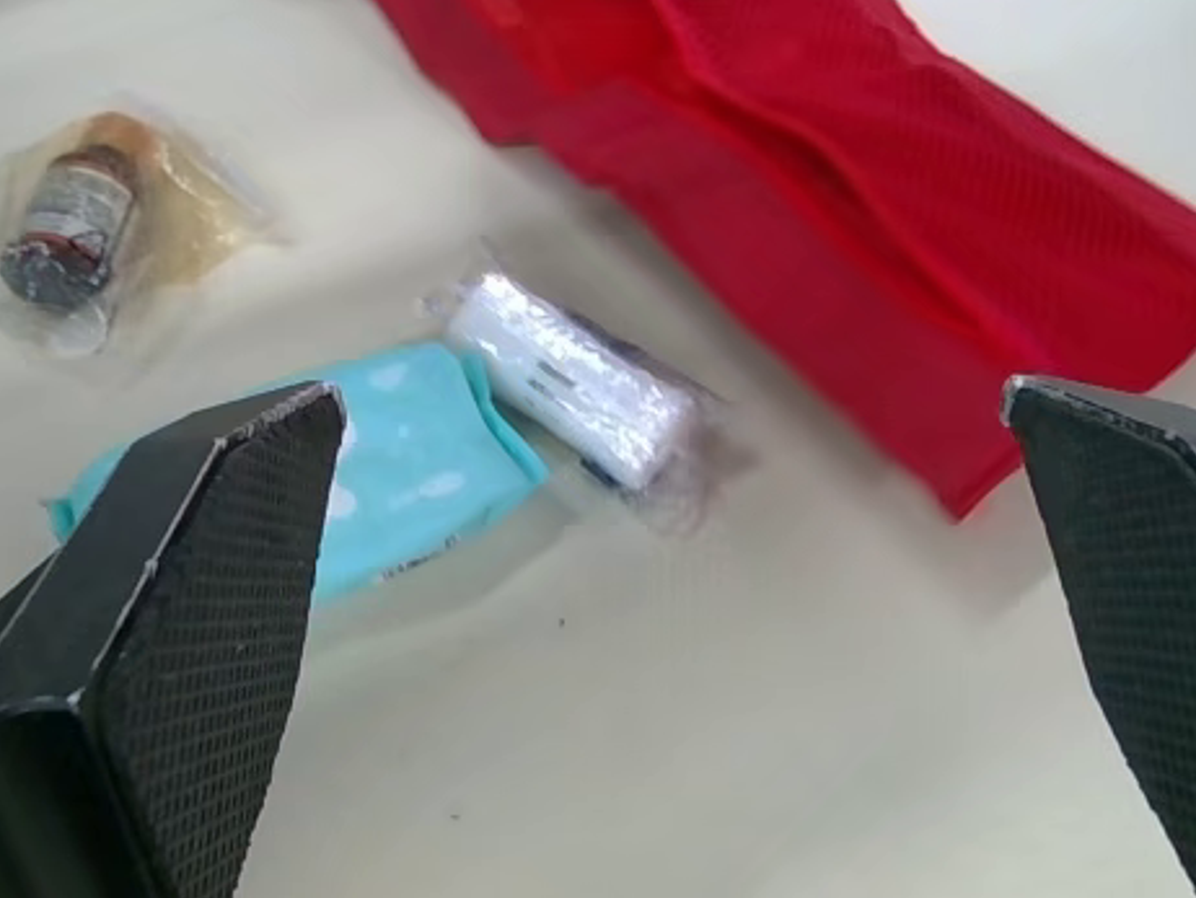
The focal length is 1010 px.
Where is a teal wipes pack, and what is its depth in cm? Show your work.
Location: (428, 469)
Edge pixels: (367, 358), (437, 553)
Apparent size = √((437 − 367)² + (553 − 358)²) = 207 px
True size ≈ 5.0 cm
Distance from the camera = focal length × true size ÷ apparent size = 1010 × 5.0 ÷ 207 = 24.4 cm
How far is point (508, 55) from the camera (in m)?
0.34
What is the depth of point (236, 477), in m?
0.08
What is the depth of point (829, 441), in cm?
26.8
